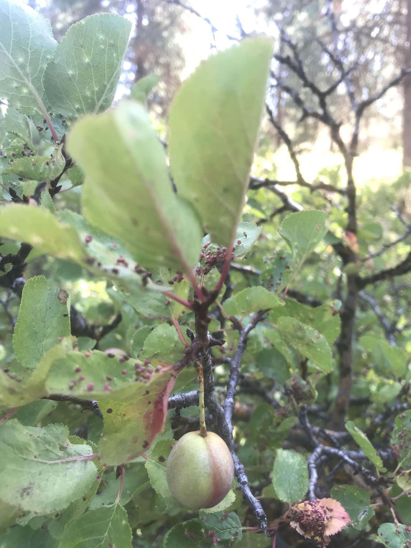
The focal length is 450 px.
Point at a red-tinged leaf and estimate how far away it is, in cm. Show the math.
Location: (134, 417)
Edge pixels: (103, 463), (170, 366)
Size in pixels = sqrt((170 - 103)^2 + (463 - 366)^2) = 118 px
Physical size: about 3.5 cm
Depth = focal length * physical size / size in pixels = 450 * 3.5 / 118 = 13.3 cm
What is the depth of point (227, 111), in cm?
9.8
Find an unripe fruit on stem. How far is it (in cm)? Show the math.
Location: (200, 470)
Edge pixels: (197, 509), (198, 430)
Size in pixels = sqrt((198 - 197)^2 + (509 - 430)^2) = 79 px
Physical size: about 2.5 cm
Depth = focal length * physical size / size in pixels = 450 * 2.5 / 79 = 14.2 cm
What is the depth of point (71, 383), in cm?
12.3
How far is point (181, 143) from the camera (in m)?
0.103
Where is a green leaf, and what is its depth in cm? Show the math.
Location: (220, 133)
Edge pixels: (205, 230), (243, 41)
Size in pixels = sqrt((243 - 205)^2 + (230 - 41)^2) = 193 px
Physical size: about 4.3 cm
Depth = focal length * physical size / size in pixels = 450 * 4.3 / 193 = 10.0 cm
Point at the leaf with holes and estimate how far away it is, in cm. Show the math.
Location: (136, 191)
Edge pixels: (95, 117), (179, 268)
Size in pixels = sqrt((179 - 95)^2 + (268 - 117)^2) = 173 px
Physical size: about 3.7 cm
Depth = focal length * physical size / size in pixels = 450 * 3.7 / 173 = 9.6 cm
